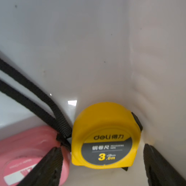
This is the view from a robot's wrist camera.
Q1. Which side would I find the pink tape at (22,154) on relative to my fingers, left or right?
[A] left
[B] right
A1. [A]

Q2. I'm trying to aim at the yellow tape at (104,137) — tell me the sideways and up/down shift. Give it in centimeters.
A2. Right by 0.1 cm, then up by 1.9 cm

